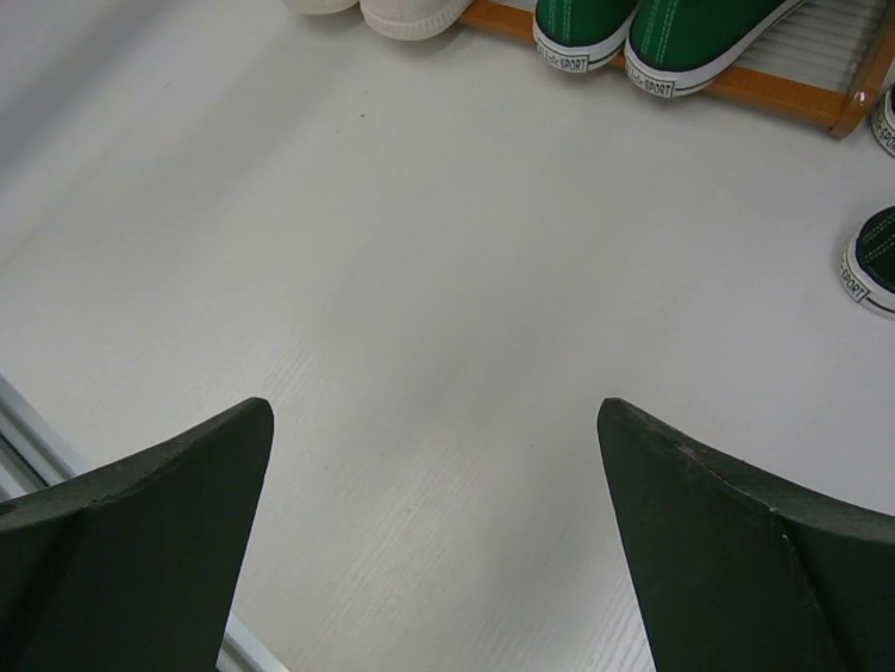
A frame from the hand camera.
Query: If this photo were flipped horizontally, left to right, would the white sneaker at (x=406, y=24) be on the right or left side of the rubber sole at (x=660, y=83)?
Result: right
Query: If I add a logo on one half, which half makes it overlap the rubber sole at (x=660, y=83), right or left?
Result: right
